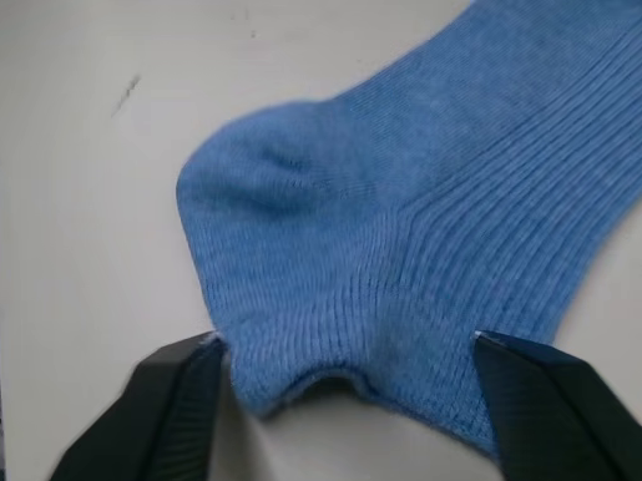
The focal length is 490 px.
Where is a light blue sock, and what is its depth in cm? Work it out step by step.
Position in the image: (433, 204)
Opposite edges: (185, 226), (612, 226)
Apparent size = 612 − 185 = 427 px
Actual size ≈ 10.1 cm
Depth = focal length × actual size ÷ apparent size = 490 × 10.1 ÷ 427 = 11.6 cm
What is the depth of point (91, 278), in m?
0.118
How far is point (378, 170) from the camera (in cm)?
12.2
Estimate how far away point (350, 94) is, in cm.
13.1
